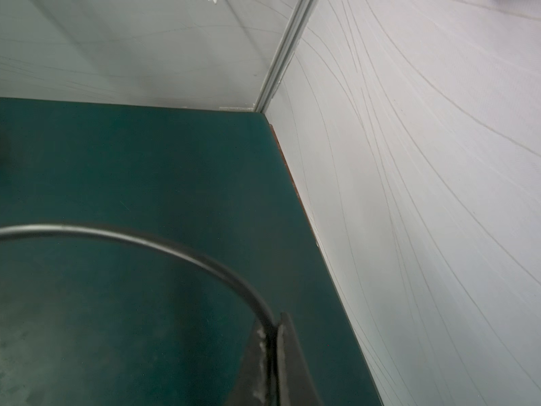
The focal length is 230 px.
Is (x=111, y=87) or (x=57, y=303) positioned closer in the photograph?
(x=57, y=303)

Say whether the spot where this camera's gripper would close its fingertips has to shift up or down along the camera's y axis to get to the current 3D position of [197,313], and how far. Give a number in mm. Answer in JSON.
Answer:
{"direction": "down", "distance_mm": 147}

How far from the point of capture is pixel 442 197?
38.6 centimetres

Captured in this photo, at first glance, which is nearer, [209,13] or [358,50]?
[358,50]

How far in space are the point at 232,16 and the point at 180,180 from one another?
0.382 metres

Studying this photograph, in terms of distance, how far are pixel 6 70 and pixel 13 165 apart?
0.202m

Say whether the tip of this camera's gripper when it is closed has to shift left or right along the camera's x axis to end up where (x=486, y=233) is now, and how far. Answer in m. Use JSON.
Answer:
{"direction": "right", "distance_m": 0.323}

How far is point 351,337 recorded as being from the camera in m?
0.558

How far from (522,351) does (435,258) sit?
145 millimetres

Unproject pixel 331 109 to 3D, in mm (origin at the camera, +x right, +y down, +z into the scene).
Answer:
(149, -215, 556)

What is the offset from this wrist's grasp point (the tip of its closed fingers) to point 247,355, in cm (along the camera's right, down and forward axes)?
(-0.7, -0.4, -2.4)

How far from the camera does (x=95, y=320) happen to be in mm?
372

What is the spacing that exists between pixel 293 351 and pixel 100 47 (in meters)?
0.660

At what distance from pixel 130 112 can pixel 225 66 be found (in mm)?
276

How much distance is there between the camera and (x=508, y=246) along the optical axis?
325mm

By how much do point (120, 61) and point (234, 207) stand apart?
41.3 cm

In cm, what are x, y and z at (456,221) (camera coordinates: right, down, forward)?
(30.2, 2.8, 37.3)

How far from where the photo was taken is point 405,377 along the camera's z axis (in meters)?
0.477

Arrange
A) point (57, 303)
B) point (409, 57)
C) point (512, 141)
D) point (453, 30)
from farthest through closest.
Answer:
point (409, 57)
point (57, 303)
point (453, 30)
point (512, 141)

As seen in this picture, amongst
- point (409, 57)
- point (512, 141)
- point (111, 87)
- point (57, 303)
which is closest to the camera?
point (512, 141)

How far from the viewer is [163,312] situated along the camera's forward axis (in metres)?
0.416

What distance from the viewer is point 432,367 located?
0.432 m

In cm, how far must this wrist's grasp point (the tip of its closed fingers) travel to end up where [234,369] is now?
40.9

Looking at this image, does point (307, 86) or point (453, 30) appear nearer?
point (453, 30)

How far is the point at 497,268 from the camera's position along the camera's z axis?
339 millimetres

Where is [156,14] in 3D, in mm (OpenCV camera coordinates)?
(-240, -370, 468)

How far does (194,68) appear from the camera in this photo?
596 millimetres
